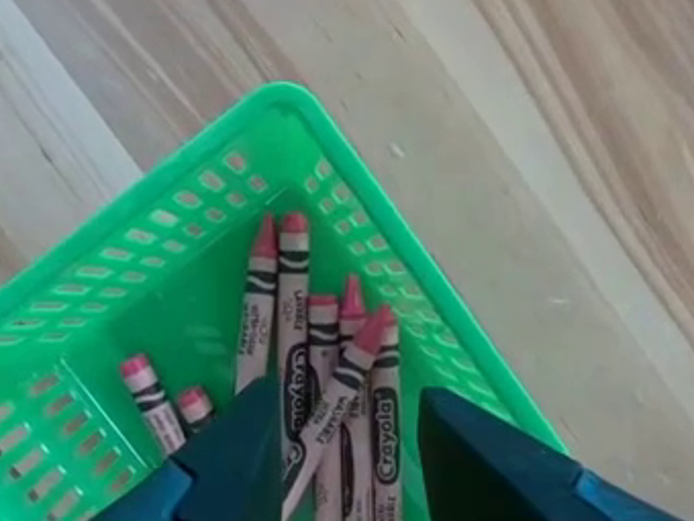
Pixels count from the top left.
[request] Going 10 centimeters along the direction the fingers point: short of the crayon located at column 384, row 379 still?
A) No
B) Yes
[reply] A
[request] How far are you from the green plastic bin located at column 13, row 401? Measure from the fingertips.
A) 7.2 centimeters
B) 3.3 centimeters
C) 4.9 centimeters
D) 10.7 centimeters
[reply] D
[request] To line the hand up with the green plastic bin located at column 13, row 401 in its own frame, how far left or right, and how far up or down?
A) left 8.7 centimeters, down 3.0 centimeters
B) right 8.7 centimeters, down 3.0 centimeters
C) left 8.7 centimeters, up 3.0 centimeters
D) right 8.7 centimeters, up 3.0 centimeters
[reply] A
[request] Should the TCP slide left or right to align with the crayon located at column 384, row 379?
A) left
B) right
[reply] B
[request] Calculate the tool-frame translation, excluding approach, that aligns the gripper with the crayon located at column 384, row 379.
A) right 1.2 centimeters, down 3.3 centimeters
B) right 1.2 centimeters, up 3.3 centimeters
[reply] A
